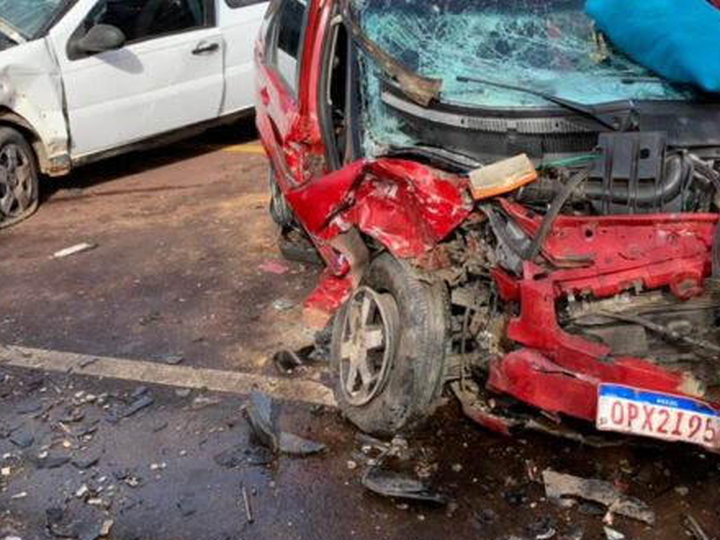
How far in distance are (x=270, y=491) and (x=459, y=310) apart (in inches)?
38.7

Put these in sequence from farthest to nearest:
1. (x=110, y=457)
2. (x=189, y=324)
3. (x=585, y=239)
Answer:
1. (x=189, y=324)
2. (x=110, y=457)
3. (x=585, y=239)

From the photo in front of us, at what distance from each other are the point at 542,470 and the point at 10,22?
540cm

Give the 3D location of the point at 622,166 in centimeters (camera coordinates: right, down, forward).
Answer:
(98, -39, 386)

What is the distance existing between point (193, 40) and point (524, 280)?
5258 millimetres

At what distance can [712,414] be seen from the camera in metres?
3.40

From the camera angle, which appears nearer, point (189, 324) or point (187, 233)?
point (189, 324)

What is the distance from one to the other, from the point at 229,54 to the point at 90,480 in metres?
5.01

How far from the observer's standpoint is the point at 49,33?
734 centimetres

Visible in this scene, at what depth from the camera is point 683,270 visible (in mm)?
3472

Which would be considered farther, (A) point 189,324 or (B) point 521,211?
(A) point 189,324

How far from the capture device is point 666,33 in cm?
433

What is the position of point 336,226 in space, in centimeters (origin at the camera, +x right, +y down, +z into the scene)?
(-10, -18, 437)

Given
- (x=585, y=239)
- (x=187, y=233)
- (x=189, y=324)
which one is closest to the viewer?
(x=585, y=239)

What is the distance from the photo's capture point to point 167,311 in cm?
569

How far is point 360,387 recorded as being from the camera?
4198mm

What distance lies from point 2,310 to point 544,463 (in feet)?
10.8

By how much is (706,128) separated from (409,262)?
1.32m

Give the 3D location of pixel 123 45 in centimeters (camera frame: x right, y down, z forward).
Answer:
(-170, -162, 755)

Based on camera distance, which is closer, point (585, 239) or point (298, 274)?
point (585, 239)

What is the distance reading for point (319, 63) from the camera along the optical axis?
4.96m

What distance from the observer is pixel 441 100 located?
4218 mm

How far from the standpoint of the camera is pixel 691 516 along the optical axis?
365 cm
